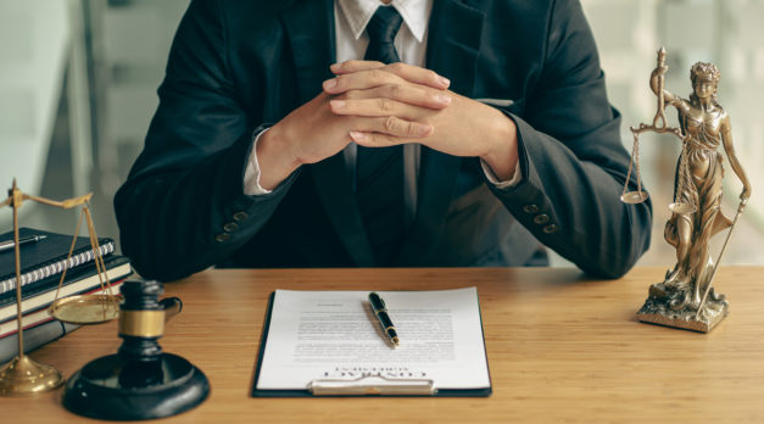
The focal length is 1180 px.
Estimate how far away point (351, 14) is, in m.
1.557
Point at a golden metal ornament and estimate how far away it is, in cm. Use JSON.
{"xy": [692, 201], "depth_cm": 119.3}
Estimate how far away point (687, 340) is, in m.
1.197
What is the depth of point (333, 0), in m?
1.563
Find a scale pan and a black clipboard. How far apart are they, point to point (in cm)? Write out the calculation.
Scale pan: at (87, 308), depth ≈ 112.4 cm
Black clipboard: at (361, 389), depth ≈ 107.2 cm
Offset across the image ≈ 27.1 cm
Depth offset = 112.4 - 107.2 = 5.2 cm
Distance = sqrt(offset across the image^2 + depth offset^2) = sqrt(27.1^2 + 5.2^2) = 27.6 cm
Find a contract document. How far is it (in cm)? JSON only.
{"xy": [366, 349], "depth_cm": 115.4}
